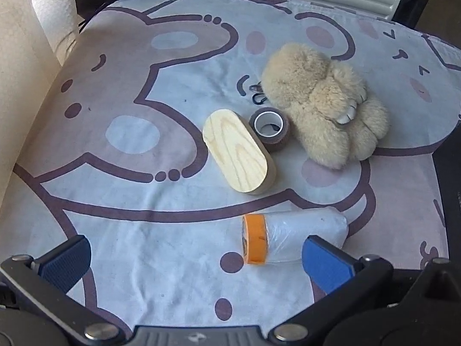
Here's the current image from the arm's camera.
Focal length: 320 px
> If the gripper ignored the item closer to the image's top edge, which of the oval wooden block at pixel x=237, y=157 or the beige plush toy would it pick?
the oval wooden block
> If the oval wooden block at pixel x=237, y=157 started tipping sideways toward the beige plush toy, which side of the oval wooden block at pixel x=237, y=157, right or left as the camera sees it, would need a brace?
right
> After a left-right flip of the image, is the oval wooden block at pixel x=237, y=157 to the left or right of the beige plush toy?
right
